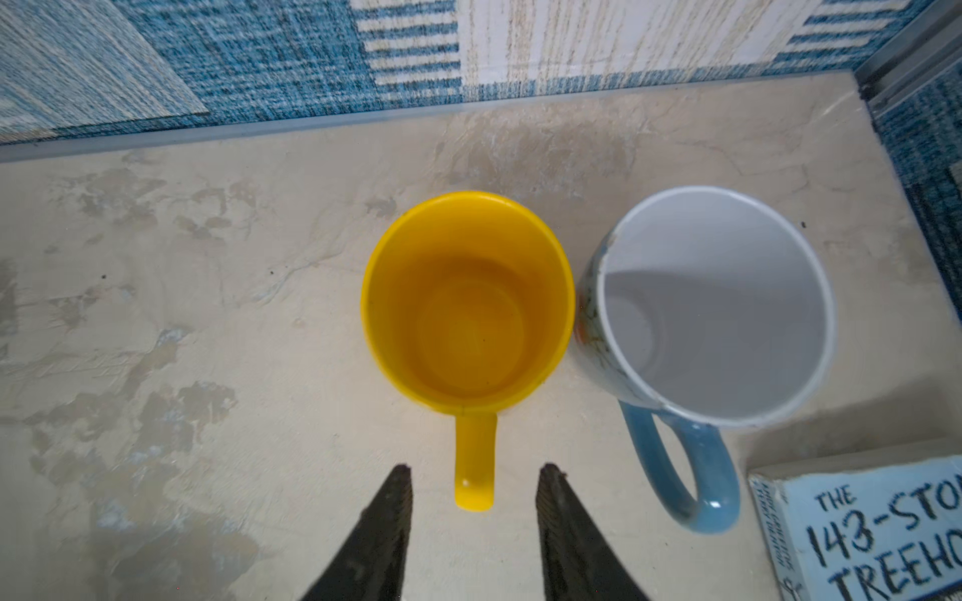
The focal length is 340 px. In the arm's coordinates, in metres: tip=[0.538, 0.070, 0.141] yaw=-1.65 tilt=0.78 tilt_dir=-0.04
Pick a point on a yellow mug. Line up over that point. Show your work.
Yellow mug: pixel (456, 336)
Spot straight below the gripper: (475, 469)
Offset right in the image ~ -0.014 m
Offset up in the image ~ 0.062 m
Image right, in the arm's axes = (cos(yaw), sin(yaw)) = (cos(-1.65), sin(-1.65)) = (-0.079, -0.997)
Image up, in the arm's axes = (-sin(yaw), cos(yaw)) = (0.997, -0.079)
Move = offset right * image right + offset up * image up = -0.014 * (-0.079, -0.997) + 0.062 * (0.997, -0.079) = (0.063, 0.009) m
Target = tip + move = (0.538, 0.070) + (0.063, 0.009) = (0.601, 0.079) m
Length of the move = sqrt(0.063**2 + 0.009**2) = 0.064 m
Lined up before moving (within 0.02 m)? 0.064 >= 0.02, so no
